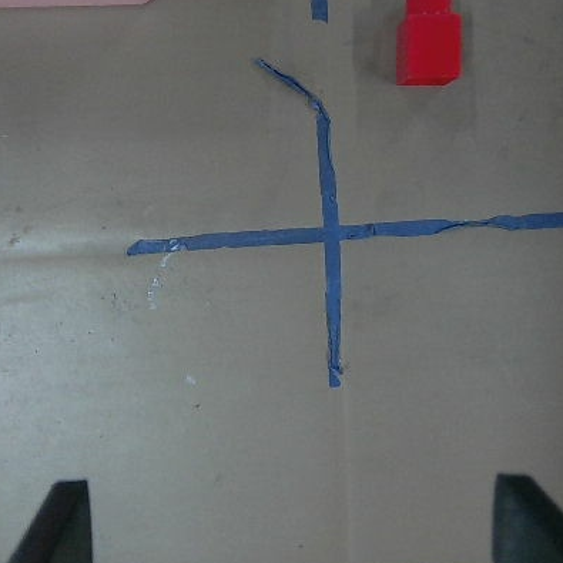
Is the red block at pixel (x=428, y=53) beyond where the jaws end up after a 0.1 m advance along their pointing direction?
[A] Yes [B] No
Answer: A
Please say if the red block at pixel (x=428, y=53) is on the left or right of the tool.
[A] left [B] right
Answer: B
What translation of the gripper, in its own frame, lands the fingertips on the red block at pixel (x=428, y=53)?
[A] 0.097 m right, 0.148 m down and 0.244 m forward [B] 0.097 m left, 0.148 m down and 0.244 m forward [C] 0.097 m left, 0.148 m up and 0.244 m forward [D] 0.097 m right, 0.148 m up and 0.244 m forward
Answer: D
